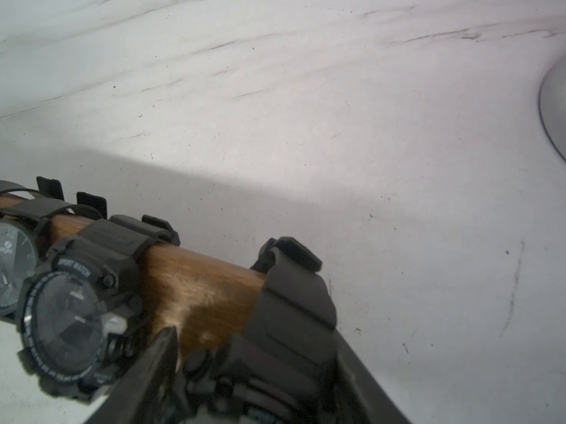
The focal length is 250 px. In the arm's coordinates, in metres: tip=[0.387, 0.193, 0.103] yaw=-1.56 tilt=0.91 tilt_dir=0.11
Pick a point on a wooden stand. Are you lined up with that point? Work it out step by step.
Wooden stand: pixel (199, 293)
Going straight down, the gripper lands at: (246, 341)
Gap right in the picture: about -0.019 m
Gap up in the picture: about 0.015 m
Picture right, in the arm's axes = (cos(yaw), sin(yaw)) = (cos(-1.56), sin(-1.56)) = (0.011, -1.000)
Picture up, in the arm's axes = (-sin(yaw), cos(yaw)) = (1.000, 0.011)
Move = gap right * picture right + gap up * picture up = -0.019 * (0.011, -1.000) + 0.015 * (1.000, 0.011) = (0.015, 0.019) m
Goal = tip + move = (0.387, 0.193) + (0.015, 0.019) = (0.402, 0.212) m
Length of the move = sqrt(0.015^2 + 0.019^2) = 0.024 m
Lined up (within 0.02 m)? 0.024 >= 0.02, so no
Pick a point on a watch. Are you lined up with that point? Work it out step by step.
Watch: pixel (81, 318)
Going straight down, the gripper lands at: (246, 341)
Gap right in the picture: about -0.062 m
Gap up in the picture: about 0.007 m
Picture right, in the arm's axes = (cos(yaw), sin(yaw)) = (cos(-1.56), sin(-1.56)) = (0.011, -1.000)
Picture up, in the arm's axes = (-sin(yaw), cos(yaw)) = (1.000, 0.011)
Move = gap right * picture right + gap up * picture up = -0.062 * (0.011, -1.000) + 0.007 * (1.000, 0.011) = (0.006, 0.062) m
Goal = tip + move = (0.387, 0.193) + (0.006, 0.062) = (0.393, 0.255) m
Length of the move = sqrt(0.006^2 + 0.062^2) = 0.062 m
Lined up (within 0.02 m)? 0.062 >= 0.02, so no
